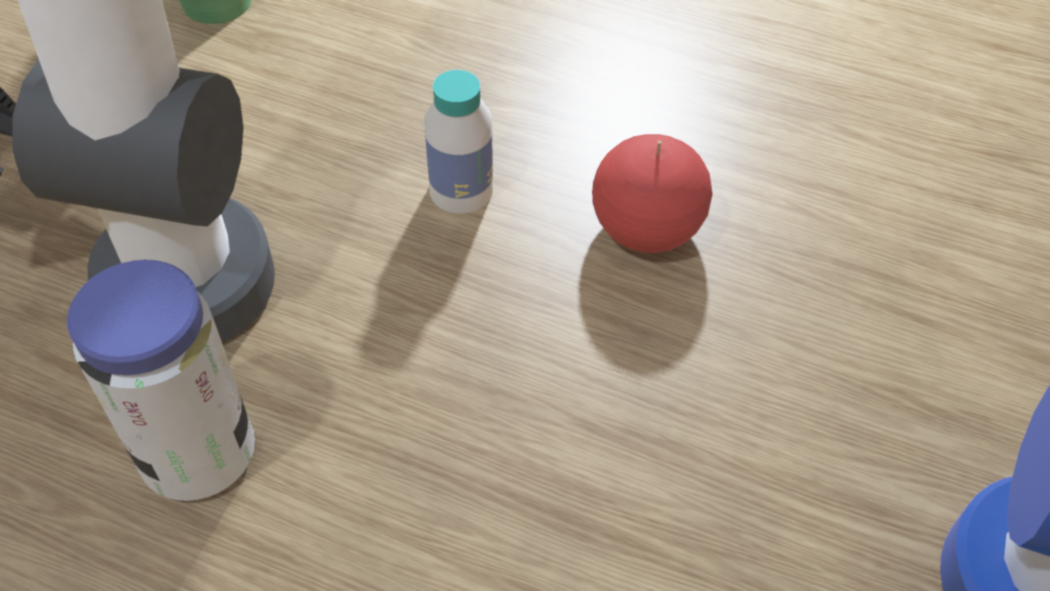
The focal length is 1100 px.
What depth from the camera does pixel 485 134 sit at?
2.321 ft

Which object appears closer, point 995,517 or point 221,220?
point 995,517

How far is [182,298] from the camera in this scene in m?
0.53

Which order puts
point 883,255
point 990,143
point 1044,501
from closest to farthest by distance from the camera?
point 1044,501
point 883,255
point 990,143

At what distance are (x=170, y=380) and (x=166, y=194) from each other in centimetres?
10.5

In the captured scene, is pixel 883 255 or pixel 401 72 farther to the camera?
pixel 401 72

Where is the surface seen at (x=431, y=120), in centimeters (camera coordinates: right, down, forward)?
(-6.0, -11.2, 70.4)

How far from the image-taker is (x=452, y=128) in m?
0.70

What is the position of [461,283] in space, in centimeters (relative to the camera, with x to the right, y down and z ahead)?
(-4.2, -0.8, 71.8)

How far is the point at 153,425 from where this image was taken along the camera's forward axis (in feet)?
1.80

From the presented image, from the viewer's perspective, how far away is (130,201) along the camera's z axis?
1.910 feet

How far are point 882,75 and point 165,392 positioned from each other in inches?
23.27

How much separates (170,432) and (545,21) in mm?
476

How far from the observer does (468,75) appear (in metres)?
0.70

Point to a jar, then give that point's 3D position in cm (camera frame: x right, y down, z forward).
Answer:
[162, 377], at (-17.3, 3.9, 52.4)

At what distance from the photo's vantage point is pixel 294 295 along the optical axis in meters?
0.71

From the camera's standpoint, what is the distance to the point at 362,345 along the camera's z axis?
687 mm

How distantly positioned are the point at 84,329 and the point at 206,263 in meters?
0.15
